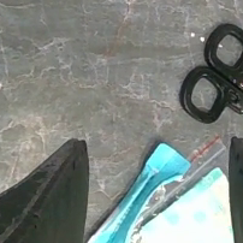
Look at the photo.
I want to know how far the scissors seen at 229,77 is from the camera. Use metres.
0.317 metres
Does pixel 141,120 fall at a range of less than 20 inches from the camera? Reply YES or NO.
YES
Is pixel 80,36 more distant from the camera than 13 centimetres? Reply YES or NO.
YES
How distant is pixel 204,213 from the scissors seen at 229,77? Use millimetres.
87 millimetres
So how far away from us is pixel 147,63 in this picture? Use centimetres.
29.6 centimetres
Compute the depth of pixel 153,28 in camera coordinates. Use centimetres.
29.4 centimetres
